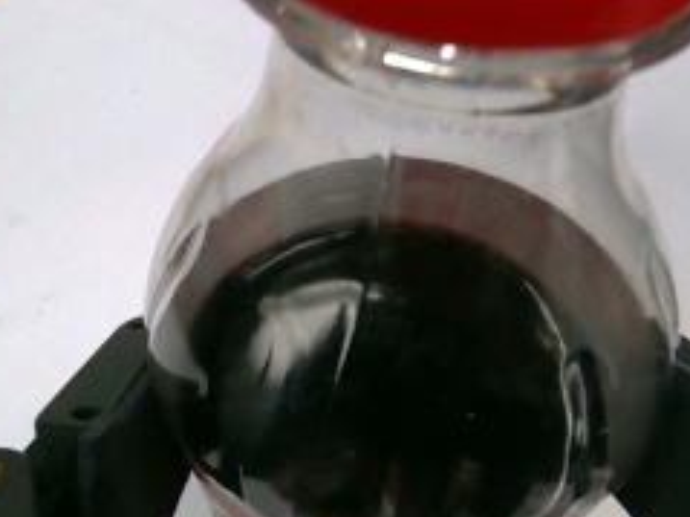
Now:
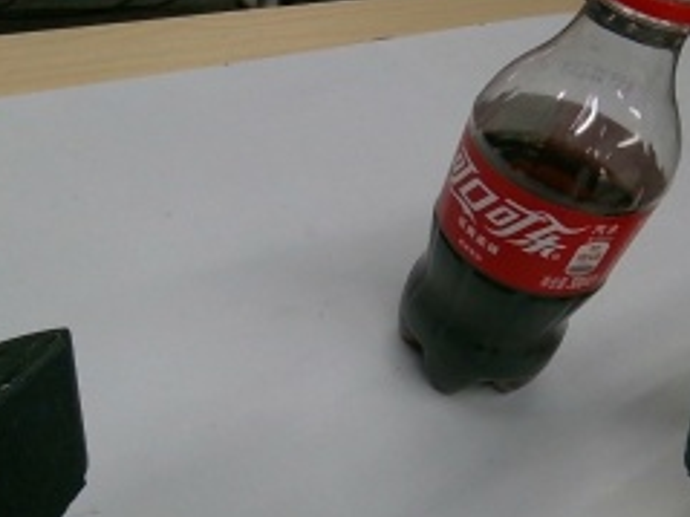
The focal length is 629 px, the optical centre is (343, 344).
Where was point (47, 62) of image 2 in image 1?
out of view
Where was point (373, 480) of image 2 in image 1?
hidden
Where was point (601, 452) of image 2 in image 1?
hidden
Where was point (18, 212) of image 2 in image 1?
out of view
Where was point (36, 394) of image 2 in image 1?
on the gripper
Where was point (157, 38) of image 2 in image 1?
out of view
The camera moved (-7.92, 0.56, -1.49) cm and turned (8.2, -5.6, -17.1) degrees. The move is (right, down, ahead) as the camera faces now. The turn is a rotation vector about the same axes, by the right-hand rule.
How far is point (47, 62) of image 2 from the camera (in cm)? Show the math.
In image 1: out of view, so can't triangulate
Estimated depth ≈ 37.6 cm
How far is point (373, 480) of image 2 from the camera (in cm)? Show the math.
In image 1: hidden, so can't triangulate
Estimated depth ≈ 21.9 cm
